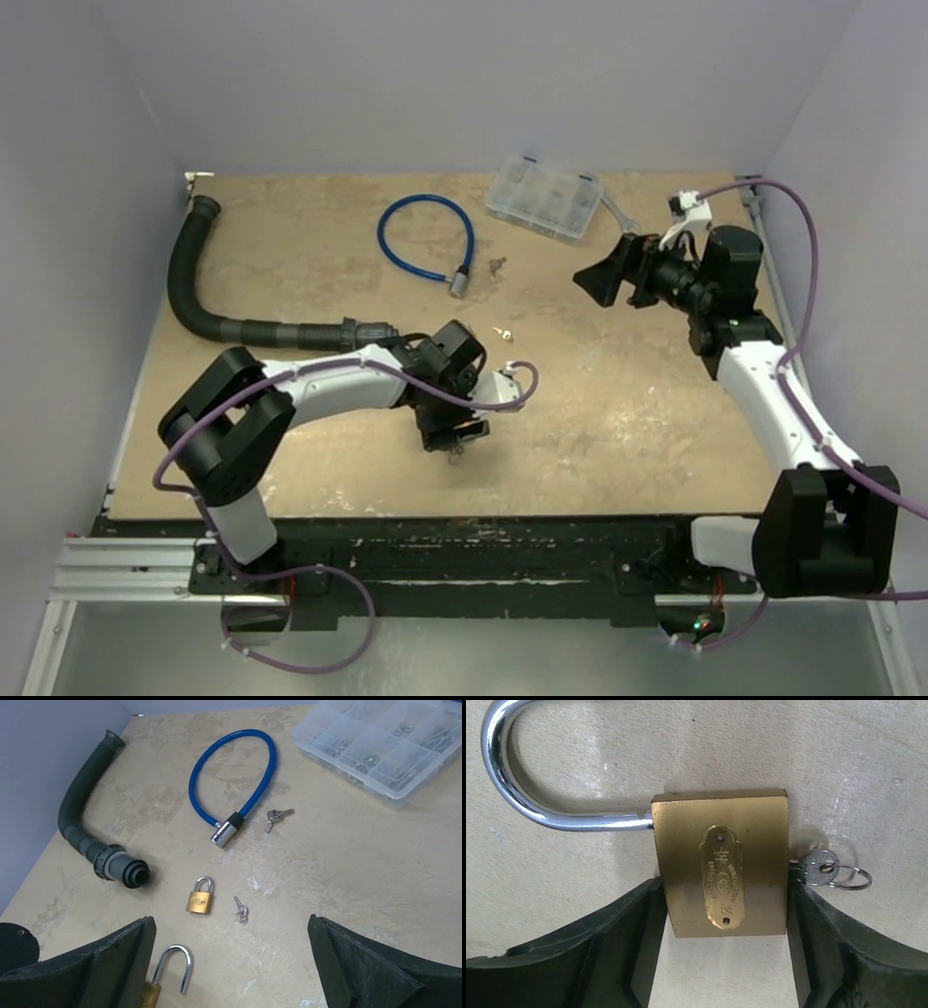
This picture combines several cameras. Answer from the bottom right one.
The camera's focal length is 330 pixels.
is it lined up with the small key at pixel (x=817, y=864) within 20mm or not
no
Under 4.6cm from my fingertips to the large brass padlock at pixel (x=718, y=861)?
yes
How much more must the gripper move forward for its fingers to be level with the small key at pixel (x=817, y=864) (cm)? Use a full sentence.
In the gripper's forward direction, the gap from the tips to the small key at pixel (x=817, y=864) measures 0.7cm.
